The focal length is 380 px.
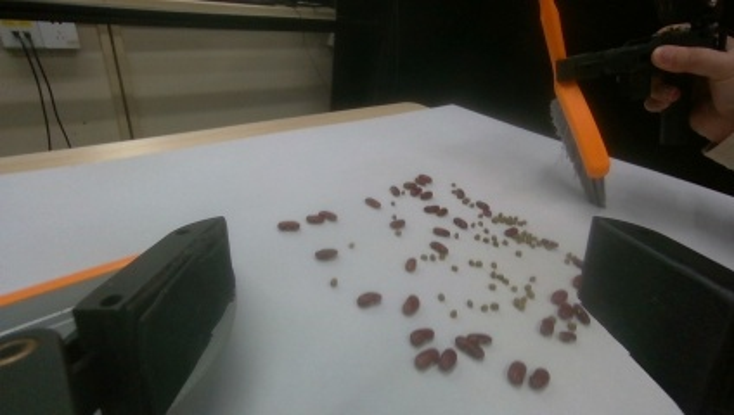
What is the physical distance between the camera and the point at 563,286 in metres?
0.28

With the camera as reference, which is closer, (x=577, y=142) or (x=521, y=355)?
(x=521, y=355)

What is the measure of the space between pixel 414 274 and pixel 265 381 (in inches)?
4.97

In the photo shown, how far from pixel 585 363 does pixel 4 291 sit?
0.34 metres

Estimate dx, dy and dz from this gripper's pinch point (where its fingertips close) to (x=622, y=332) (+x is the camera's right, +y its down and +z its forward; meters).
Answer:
(0.045, 0.019, -0.034)

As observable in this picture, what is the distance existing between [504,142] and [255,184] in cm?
37.7

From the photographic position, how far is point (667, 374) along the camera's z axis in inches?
2.72

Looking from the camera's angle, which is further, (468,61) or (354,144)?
(468,61)

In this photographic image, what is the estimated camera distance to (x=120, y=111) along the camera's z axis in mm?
1292

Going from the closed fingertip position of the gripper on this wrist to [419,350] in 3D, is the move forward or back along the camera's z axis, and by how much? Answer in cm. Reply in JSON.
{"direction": "forward", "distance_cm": 10.1}

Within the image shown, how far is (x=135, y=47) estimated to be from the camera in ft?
4.09

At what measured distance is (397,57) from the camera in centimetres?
140.3

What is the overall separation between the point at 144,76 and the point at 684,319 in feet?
5.14

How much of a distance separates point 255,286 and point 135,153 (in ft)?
0.99

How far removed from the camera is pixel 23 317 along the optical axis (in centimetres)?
19.6

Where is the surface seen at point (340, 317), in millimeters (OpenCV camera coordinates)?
(-17, 67, 229)

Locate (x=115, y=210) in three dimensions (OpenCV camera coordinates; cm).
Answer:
(-20.2, 0.2, 29.9)

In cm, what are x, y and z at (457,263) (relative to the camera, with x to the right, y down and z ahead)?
(6.9, 4.3, 28.9)

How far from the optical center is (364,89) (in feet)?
5.11

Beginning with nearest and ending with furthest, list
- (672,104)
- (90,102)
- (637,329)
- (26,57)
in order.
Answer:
(637,329)
(672,104)
(26,57)
(90,102)

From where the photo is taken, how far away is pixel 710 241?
36.6cm

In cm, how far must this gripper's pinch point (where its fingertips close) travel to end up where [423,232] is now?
21.2

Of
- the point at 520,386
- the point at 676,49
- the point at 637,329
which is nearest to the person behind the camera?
the point at 637,329

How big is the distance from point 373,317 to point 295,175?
201mm

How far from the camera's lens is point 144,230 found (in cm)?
28.0

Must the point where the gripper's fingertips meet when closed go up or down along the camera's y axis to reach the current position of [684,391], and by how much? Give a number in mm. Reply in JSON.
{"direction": "down", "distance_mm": 25}
